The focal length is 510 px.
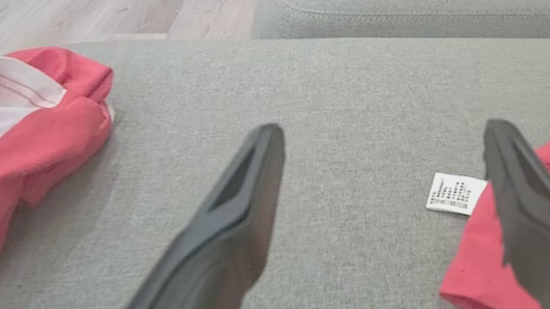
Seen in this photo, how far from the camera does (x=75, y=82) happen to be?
356 millimetres

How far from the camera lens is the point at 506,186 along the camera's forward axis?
86 mm

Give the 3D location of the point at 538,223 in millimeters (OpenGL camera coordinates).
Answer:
(41, -11, -75)

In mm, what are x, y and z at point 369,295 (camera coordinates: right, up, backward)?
(44, -65, -239)

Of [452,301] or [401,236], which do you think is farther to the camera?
[401,236]

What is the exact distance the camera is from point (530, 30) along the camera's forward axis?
59.2cm

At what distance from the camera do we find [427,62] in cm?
41.1

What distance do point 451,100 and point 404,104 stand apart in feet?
0.120

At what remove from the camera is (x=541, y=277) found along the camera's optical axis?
76mm

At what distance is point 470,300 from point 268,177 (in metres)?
0.163

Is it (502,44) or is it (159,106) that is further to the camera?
(502,44)

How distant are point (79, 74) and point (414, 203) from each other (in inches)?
9.39

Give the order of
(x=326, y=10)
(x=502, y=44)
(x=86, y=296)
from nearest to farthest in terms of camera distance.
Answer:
(x=86, y=296), (x=502, y=44), (x=326, y=10)

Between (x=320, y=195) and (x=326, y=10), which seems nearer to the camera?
(x=320, y=195)

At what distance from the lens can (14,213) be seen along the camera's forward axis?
30.5 centimetres

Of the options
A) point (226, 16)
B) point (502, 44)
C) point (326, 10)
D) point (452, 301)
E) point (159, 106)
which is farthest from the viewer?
point (226, 16)

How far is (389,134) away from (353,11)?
32.2 cm

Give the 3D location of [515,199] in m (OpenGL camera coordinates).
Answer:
(0.040, -0.008, -0.081)

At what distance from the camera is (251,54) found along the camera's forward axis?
17.63 inches

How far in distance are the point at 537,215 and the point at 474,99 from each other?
29.9 centimetres

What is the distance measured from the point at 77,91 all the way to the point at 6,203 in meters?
0.104

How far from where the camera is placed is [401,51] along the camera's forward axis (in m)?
0.436

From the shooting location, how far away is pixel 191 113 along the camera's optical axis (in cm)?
36.9
